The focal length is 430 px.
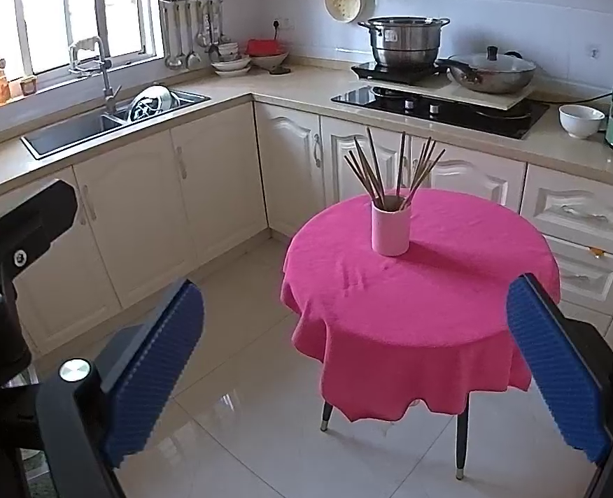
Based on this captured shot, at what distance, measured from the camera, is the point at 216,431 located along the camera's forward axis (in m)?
1.319

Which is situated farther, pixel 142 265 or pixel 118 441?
pixel 142 265

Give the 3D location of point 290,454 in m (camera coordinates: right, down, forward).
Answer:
(-0.065, 0.648, 1.238)

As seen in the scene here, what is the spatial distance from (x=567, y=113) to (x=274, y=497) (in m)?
1.459

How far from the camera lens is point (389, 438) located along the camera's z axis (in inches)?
49.33

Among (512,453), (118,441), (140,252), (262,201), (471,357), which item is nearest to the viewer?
(118,441)

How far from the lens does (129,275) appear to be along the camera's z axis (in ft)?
5.551

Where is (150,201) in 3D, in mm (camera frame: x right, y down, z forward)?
(-628, -171, 1644)

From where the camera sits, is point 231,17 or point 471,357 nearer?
point 471,357

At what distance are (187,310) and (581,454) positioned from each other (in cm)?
140.8

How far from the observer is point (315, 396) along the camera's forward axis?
142.1 cm

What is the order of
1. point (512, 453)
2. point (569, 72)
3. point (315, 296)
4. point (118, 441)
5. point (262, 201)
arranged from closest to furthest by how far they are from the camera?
point (118, 441)
point (315, 296)
point (512, 453)
point (569, 72)
point (262, 201)

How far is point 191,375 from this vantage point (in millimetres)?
1527

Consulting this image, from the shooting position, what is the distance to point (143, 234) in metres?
1.676

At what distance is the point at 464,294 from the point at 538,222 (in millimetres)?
590

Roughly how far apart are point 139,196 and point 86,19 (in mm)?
992

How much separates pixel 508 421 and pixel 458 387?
706 mm

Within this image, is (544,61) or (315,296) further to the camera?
(544,61)

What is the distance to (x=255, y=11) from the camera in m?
2.229

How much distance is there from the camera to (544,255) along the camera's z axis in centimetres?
83.5

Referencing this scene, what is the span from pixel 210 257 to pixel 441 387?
1.470 meters

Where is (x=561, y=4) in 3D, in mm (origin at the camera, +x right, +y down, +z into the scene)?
(955, -886, 1214)

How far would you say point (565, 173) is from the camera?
1.040 m
